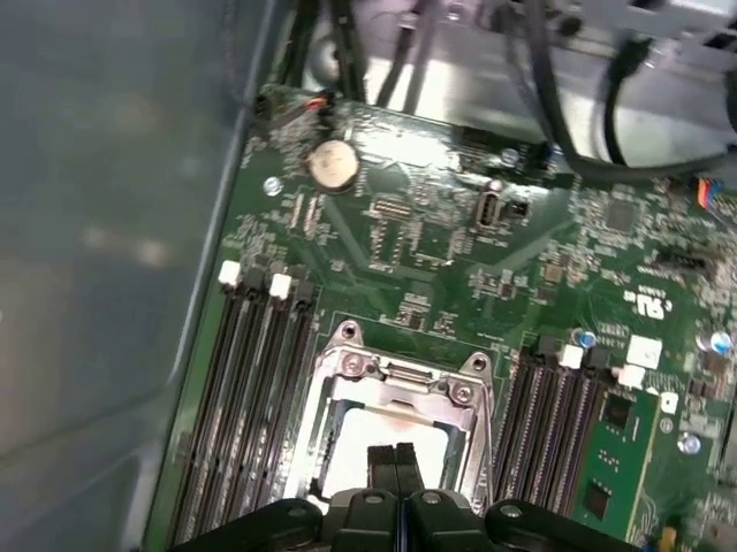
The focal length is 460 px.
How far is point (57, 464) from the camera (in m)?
0.123
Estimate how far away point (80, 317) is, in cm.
11.7
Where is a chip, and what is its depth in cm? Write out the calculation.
Pixel: (617, 407)
Opposite edges: (612, 425), (621, 396)
Size in pixels = sqrt((621 - 612)^2 + (425 - 396)^2) = 30 px
Actual size ≈ 1.1 cm
Distance from the camera = focal length * actual size / size in pixels = 460 * 1.1 / 30 = 16.9 cm
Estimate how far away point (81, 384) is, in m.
0.125
